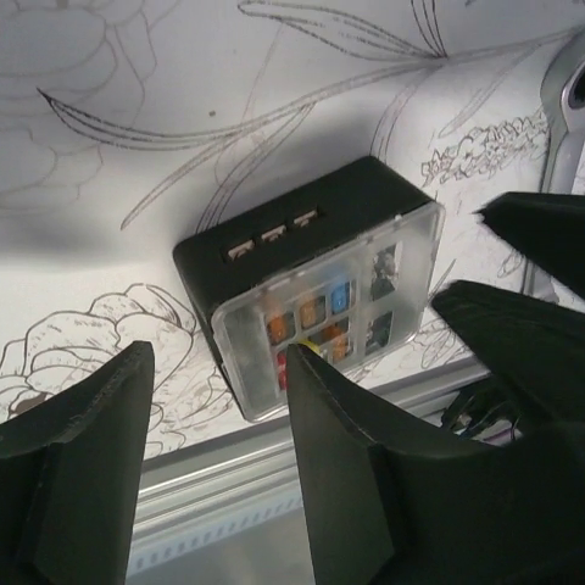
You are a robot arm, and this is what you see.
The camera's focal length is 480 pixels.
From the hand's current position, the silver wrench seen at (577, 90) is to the right.
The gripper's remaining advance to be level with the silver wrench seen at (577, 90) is 4.1 inches.
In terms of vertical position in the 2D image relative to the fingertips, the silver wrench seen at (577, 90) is further up.
